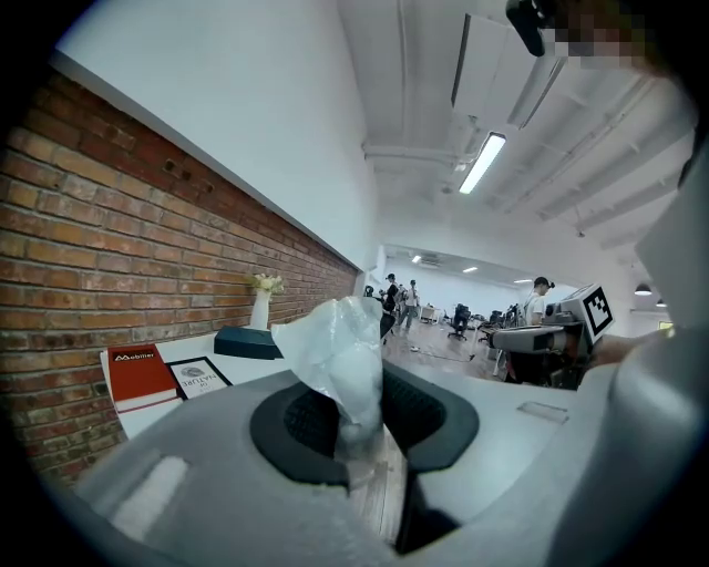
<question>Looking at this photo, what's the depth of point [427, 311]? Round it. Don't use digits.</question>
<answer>nineteen feet</answer>
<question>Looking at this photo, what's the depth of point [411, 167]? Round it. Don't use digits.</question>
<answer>eight feet</answer>
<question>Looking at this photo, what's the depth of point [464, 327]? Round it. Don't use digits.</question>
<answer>fifteen feet</answer>
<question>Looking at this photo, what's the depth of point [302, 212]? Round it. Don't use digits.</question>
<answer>three feet</answer>
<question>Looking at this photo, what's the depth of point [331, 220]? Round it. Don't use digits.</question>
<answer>five feet</answer>
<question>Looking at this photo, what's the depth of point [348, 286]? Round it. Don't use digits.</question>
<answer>ten feet</answer>
